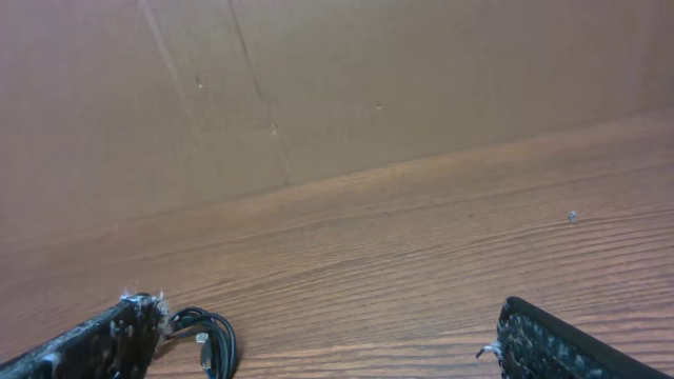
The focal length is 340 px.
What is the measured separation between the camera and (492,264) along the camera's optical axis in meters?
0.343

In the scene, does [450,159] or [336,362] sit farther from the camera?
[450,159]

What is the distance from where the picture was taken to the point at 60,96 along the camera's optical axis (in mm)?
616

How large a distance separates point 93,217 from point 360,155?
0.589 metres

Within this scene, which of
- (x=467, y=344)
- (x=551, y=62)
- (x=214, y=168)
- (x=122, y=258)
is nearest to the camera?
(x=467, y=344)

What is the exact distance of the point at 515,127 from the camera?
585 millimetres

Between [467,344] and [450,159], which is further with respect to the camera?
[450,159]

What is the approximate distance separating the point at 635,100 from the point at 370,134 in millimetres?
433

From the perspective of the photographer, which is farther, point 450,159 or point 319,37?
point 450,159

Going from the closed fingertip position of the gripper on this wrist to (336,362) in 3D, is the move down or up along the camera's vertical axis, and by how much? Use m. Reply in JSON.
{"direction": "down", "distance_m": 0.115}

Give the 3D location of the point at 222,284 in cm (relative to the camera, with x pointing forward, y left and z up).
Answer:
(43.3, 14.1, -12.3)

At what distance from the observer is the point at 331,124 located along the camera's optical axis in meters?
0.606

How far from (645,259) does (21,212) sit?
1052 millimetres

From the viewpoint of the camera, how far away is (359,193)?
1.833 feet

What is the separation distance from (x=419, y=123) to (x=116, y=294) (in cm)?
53.9

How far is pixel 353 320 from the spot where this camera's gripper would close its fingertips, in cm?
25.1

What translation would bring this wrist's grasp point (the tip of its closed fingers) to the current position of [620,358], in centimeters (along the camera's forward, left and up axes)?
(-3.3, -5.2, 0.4)

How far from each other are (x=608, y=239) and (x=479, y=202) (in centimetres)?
14.1

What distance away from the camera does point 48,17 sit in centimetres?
55.8

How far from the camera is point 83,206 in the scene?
0.719 meters

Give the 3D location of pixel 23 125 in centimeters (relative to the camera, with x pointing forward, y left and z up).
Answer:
(64.7, 59.2, 11.8)

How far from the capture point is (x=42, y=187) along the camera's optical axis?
0.706m

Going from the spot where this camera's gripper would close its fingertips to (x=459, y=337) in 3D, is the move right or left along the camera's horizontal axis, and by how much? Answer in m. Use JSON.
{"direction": "right", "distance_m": 0.104}

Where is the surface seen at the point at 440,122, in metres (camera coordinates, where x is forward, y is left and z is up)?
(0.591, -0.185, 0.113)

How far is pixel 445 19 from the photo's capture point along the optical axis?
20.54 inches

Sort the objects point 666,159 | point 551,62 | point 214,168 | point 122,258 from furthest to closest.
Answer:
point 214,168 > point 122,258 > point 551,62 > point 666,159

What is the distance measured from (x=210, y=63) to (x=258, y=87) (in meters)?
0.089
